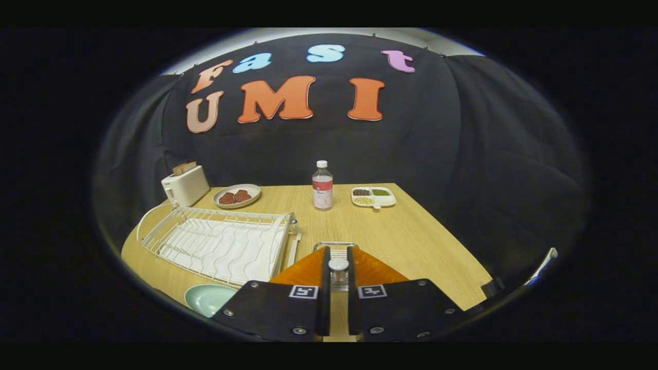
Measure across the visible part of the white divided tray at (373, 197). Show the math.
Real size: about 16.0 cm
Edge pixels: (351, 197), (395, 197)
Apparent size = 395 - 351 = 44 px
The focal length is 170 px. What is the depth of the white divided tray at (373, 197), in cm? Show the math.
Distance from the camera = focal length * real size / apparent size = 170 * 16.0 / 44 = 61.8 cm
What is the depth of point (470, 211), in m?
0.568
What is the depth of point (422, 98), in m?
0.573
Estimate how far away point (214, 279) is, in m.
0.226
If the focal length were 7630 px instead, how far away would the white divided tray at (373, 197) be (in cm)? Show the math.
Distance from the camera = focal length * real size / apparent size = 7630 * 16.0 / 44 = 2774.5 cm
